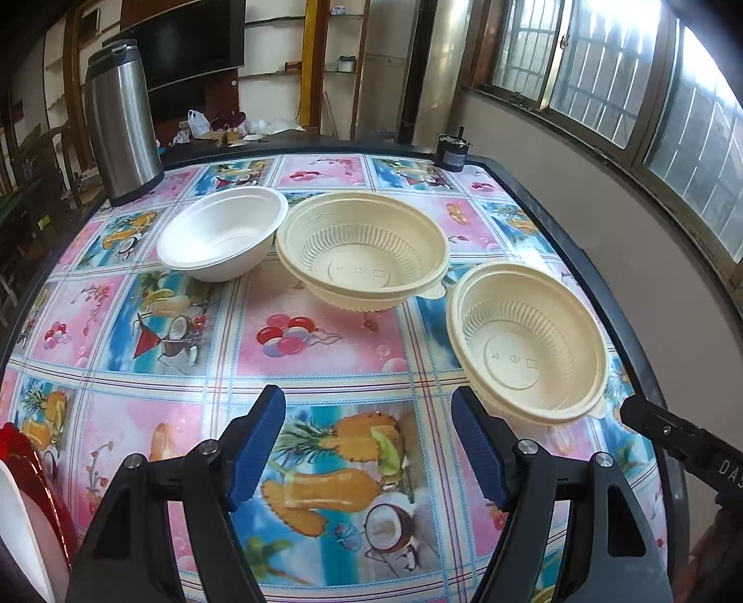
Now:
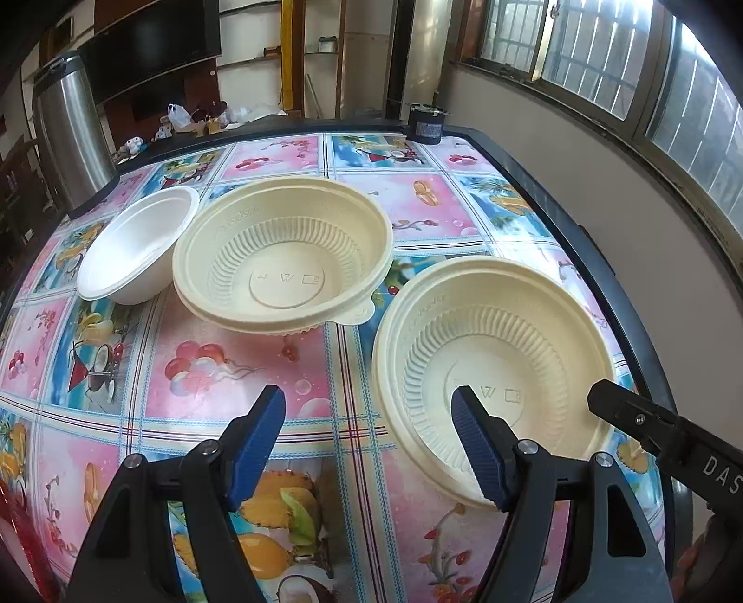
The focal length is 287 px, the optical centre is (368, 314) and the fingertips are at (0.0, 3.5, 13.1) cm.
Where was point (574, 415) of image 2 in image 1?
[578, 380]
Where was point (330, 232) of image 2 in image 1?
[391, 239]
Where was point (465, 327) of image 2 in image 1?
[495, 314]
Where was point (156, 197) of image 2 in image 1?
[231, 193]
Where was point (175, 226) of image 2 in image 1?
[261, 219]
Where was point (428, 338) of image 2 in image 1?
[471, 319]
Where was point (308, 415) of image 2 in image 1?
[390, 370]
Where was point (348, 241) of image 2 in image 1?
[406, 247]
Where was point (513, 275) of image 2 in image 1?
[535, 278]
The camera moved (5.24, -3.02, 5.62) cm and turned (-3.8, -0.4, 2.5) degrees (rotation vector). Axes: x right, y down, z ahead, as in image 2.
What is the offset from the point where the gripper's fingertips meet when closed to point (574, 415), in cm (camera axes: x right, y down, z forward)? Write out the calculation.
In image 1: (578, 380)
Lens distortion: too large to triangulate
Estimated depth ≈ 13.4 cm
Right of the camera ≈ 12.6 cm
Down from the camera ≈ 6.2 cm
From the fingertips = (right, down, depth) − fingertips = (12.6, 6.2, 13.4) − (0.0, 3.5, 13.1) = (12.6, 2.7, 0.3) cm
Between the fingers? no
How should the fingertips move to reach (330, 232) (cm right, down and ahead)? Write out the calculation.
In image 1: (391, 239)
Lens distortion: small
With the camera's turn undone = (391, 239) rotated by (3.8, 0.4, -2.5) degrees = (390, 217)
Shift in x = 390 − 330 = 60 px
Pixels from centre = 390 − 368 = 22 px
Depth = (focal length × move right − pixels from centre × move ahead) / shift = (287 × 5.24 − 22 × 5.62) / 60 = (1503.88 − 123.64) / 60 = 1380.24 / 60 = 23.0 cm
Right of the camera ≈ -3.1 cm
Down from the camera ≈ -6.8 cm
From the fingertips = (right, down, depth) − fingertips = (-3.1, -6.8, 23.0) − (0.0, 3.5, 13.1) = (-3.1, -10.3, 9.9) cm
Between the fingers? no
